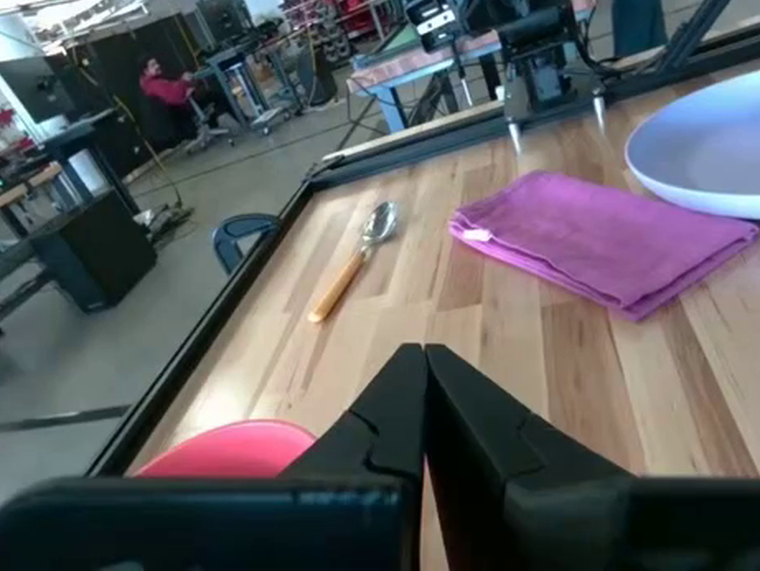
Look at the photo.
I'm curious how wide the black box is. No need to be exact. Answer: 24 in
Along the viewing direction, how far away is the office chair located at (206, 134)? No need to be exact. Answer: 202 in
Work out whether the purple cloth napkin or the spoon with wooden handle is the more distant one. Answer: the spoon with wooden handle
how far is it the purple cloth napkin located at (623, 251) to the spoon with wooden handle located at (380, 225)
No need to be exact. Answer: 11 in
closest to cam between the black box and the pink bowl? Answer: the pink bowl
